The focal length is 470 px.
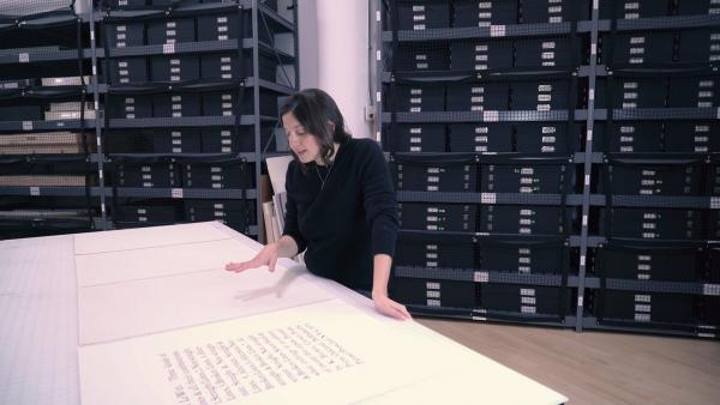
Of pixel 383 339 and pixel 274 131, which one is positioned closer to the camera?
pixel 383 339

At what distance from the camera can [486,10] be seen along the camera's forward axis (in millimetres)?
2742

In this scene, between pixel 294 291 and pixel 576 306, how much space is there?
2.25m

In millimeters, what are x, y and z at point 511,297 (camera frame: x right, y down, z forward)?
(934, 587, 2893)

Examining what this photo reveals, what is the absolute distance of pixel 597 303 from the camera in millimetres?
2797

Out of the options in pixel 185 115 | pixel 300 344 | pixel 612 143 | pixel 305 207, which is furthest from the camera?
pixel 185 115

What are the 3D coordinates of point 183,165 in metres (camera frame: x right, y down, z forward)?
(-1.22, -0.25, 3.24)

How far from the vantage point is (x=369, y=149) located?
144 cm

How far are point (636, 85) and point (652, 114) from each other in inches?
7.2

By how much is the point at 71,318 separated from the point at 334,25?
3.01 metres

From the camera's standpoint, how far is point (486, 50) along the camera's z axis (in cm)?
277

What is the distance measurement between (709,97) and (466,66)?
4.36 ft

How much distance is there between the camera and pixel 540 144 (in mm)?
2775

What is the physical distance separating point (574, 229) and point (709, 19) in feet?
4.35

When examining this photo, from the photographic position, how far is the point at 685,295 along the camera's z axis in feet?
8.84

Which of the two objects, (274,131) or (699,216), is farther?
(274,131)

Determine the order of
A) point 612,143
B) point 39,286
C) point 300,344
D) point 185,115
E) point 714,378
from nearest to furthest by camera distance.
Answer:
1. point 300,344
2. point 39,286
3. point 714,378
4. point 612,143
5. point 185,115

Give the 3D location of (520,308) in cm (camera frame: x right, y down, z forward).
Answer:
(99, 65, 289)

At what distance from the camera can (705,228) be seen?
2643mm

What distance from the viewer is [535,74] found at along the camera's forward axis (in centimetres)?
267

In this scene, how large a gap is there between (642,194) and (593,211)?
304mm

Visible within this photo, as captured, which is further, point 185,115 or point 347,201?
point 185,115

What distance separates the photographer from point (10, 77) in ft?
12.8
